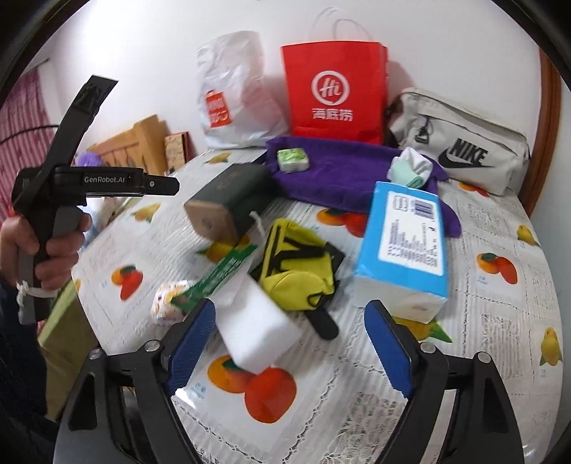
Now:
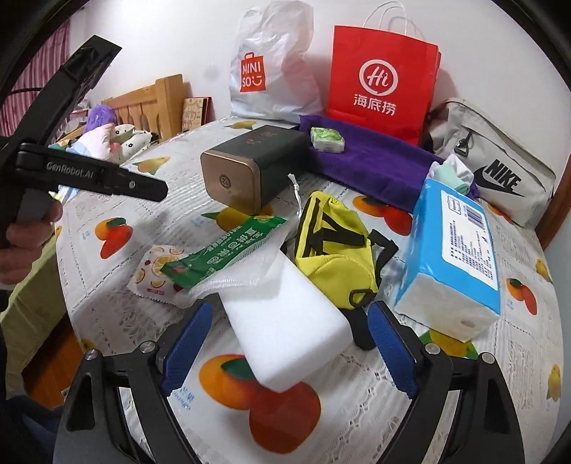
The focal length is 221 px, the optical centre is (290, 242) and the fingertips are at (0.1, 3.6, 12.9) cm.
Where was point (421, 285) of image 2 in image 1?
[361, 284]
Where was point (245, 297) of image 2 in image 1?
[226, 312]
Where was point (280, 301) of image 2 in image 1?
[248, 312]
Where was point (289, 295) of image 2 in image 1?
[253, 307]
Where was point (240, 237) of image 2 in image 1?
[225, 267]
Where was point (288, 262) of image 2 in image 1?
[253, 283]
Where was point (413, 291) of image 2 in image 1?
[357, 289]
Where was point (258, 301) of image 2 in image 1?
[234, 313]
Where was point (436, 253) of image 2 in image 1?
[373, 255]
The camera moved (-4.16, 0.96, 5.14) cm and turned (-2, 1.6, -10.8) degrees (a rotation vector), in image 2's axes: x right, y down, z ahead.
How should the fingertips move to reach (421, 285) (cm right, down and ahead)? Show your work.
Same point in image 1: (361, 284)
Lens distortion: too large to triangulate
Estimated depth ~ 13.2 cm
Right of the camera ~ 9.2 cm
Down from the camera ~ 3.0 cm
From the fingertips = (right, down, depth) - fingertips = (9.2, 3.0, 13.2) - (0.1, 3.6, 12.9) = (9.1, -0.6, 0.3) cm
Between the fingers? no
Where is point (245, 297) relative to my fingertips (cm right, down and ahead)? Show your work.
Same point in image 1: (226, 312)
Lens distortion: too large to triangulate
Estimated depth ~ 11.5 cm
Right of the camera = (x - centre x) * depth / focal length = (245 - 290) * 11.5 / 221 = -2.3 cm
Down from the camera = (y - centre y) * depth / focal length = (297 - 242) * 11.5 / 221 = 2.9 cm
From the fingertips = (right, down, depth) - fingertips = (-2.3, 2.9, 11.5) - (0.1, 3.6, 12.9) = (-2.4, -0.7, -1.4) cm
Between the fingers? maybe
